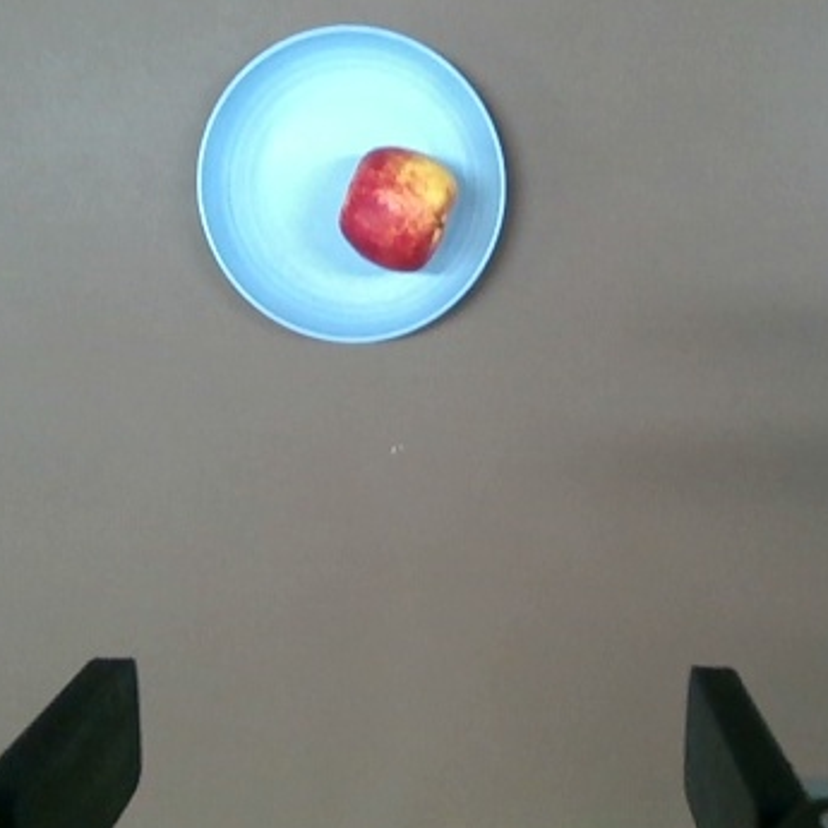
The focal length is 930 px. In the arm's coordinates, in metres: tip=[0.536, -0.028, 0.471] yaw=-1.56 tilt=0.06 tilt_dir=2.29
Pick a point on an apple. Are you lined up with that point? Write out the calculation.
Apple: at (399, 200)
Where the gripper would land: (491, 370)
Error right in the image ≈ -0.050 m
Error up in the image ≈ 0.112 m
Image right, in the arm's axes = (cos(yaw), sin(yaw)) = (cos(-1.56), sin(-1.56)) = (0.011, -1.000)
Image up, in the arm's axes = (-sin(yaw), cos(yaw)) = (1.000, 0.011)
Move = error right × image right + error up × image up = -0.050 × (0.011, -1.000) + 0.112 × (1.000, 0.011) = (0.111, 0.051) m
New position = tip + move = (0.536, -0.028) + (0.111, 0.051) = (0.647, 0.023) m
Distance to move = √(0.111² + 0.051²) = 0.122 m
Lined up (within 0.02 m)? 0.122 ≥ 0.02, so no
